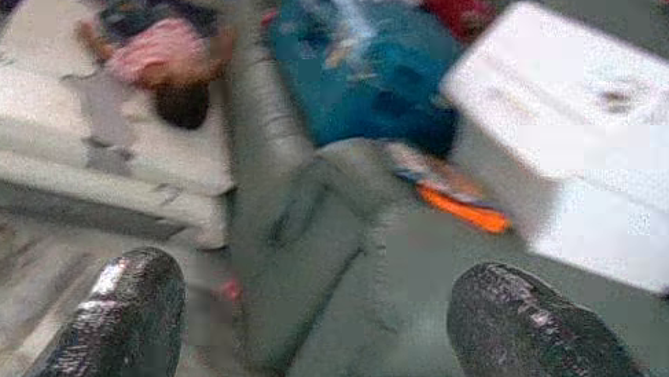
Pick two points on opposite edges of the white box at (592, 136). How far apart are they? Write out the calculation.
Actual size: about 28.9 cm
Edges: (542, 255), (631, 47)
Size in the image = sqrt((631 - 542)^2 + (255 - 47)^2) = 226 px
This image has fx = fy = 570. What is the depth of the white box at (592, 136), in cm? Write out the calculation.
Distance from the camera = focal length * actual size / size in the image = 570 * 28.9 / 226 = 72.9 cm
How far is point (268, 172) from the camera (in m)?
1.06
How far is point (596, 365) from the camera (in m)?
0.07
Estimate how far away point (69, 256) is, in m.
1.15
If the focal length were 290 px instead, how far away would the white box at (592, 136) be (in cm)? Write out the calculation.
Distance from the camera = focal length * actual size / size in the image = 290 * 28.9 / 226 = 37.1 cm
